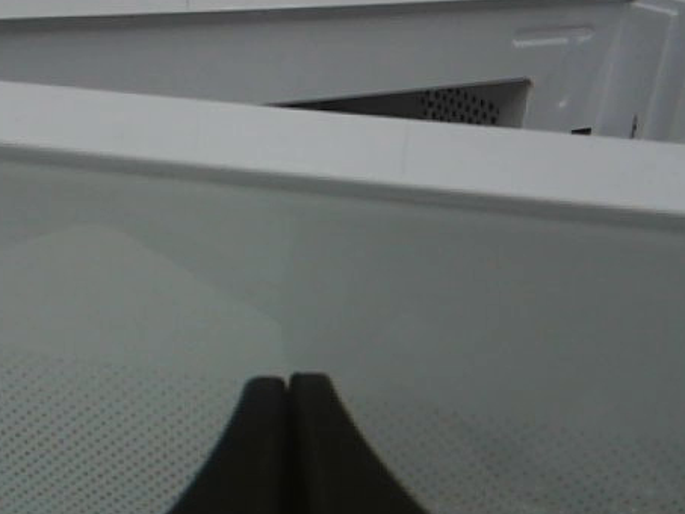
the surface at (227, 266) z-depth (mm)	121
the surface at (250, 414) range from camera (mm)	101
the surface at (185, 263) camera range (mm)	122
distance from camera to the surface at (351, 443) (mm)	95
